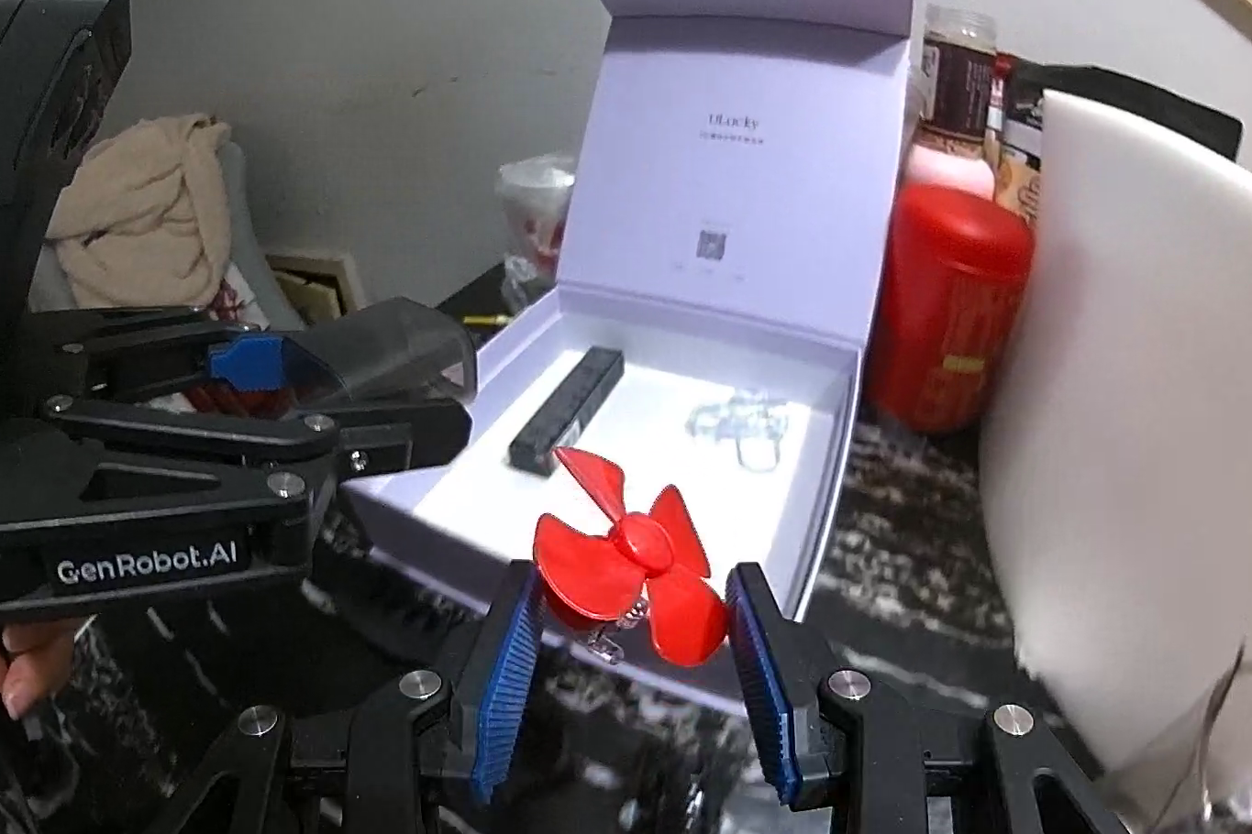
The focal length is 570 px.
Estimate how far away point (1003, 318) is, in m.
0.290
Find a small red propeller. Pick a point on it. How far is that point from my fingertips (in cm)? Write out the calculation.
Where the fingertips would meet: pixel (641, 580), depth ≈ 12.9 cm
Small red propeller: pixel (598, 576), depth ≈ 10.8 cm
Ahead = object depth - fingertip depth = 10.8 - 12.9 = -2.1 cm
Right of the fingertips ≈ -0.9 cm
Down from the fingertips ≈ -0.7 cm
Straight-line distance = √(ahead² + right² + down²) = √((-2.1)² + (-0.9)² + (-0.7)²) = 2.4 cm
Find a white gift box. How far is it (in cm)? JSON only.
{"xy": [740, 153], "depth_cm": 33.8}
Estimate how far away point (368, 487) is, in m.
0.268
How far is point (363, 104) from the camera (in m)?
0.658
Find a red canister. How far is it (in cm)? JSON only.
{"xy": [959, 257], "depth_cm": 27.4}
